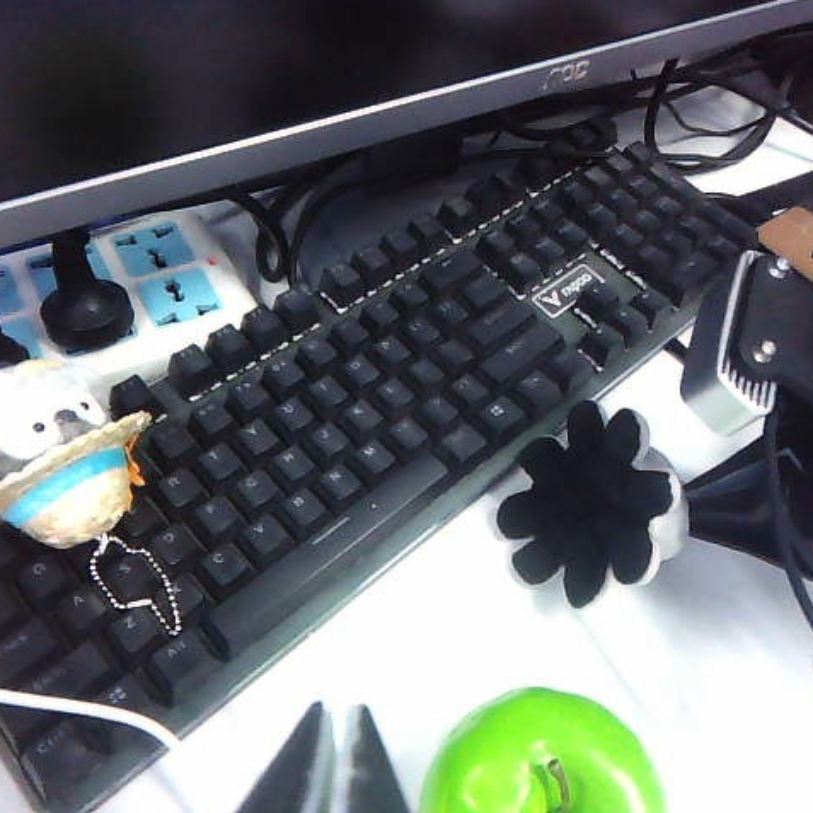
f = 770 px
**Question:** Required end-effector translation to the green apple at pixel (x=534, y=752) (inches)? No need to be exact. Leave out the unit. Count left and down and forward as positive.
**Answer:** (-2, 5, 4)

**Question:** Do I correct left or right to get aligned with the keyboard at pixel (x=326, y=430)?
**Answer:** left

**Question:** How far must I push the gripper forward so the fingertips line up with the keyboard at pixel (x=326, y=430) (inches)? No need to be exact. Leave out the unit.
**Answer:** 9

